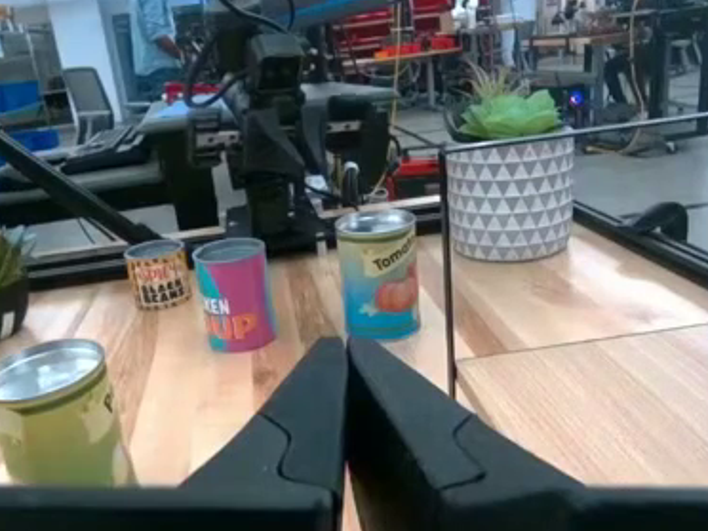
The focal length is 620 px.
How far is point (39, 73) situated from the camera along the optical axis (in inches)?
154.23

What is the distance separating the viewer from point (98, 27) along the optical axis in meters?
3.958

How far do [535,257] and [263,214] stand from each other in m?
0.311

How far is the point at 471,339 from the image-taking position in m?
0.528

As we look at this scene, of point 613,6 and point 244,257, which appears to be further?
point 613,6

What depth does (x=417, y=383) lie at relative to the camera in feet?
0.285

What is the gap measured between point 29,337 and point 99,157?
0.546 meters

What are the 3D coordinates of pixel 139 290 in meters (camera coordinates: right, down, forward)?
(-0.230, 0.027, 0.646)

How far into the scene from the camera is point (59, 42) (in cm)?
395.8

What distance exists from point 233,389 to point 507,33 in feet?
13.881

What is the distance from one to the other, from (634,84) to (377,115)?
410.8 cm

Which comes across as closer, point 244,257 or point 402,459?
point 402,459

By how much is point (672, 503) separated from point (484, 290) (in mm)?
591

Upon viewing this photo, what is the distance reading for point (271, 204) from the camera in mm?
739

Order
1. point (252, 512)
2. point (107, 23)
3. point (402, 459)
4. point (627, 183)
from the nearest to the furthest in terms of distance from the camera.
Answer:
point (252, 512), point (402, 459), point (627, 183), point (107, 23)

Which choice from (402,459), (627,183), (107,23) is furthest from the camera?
(107,23)

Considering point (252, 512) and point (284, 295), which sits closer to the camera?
point (252, 512)

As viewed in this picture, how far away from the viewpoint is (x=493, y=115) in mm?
654

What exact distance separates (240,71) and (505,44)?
398.9 centimetres

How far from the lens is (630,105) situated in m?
4.165

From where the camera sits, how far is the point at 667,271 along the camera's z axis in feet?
2.043

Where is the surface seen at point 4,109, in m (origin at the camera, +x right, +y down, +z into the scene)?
(-2.279, -1.019, 3.804)

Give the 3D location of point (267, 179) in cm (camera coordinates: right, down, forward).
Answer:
(-10.4, -10.2, 72.9)
